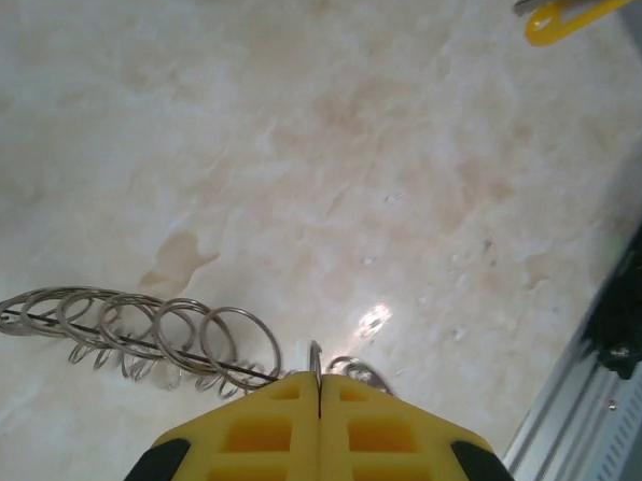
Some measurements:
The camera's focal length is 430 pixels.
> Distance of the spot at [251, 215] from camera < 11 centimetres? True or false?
false
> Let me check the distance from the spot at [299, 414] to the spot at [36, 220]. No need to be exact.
about 20 centimetres
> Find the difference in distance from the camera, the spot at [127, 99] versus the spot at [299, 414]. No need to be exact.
about 17 centimetres
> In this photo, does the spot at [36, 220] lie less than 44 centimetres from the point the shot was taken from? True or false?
true
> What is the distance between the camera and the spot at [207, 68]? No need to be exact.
about 26 centimetres
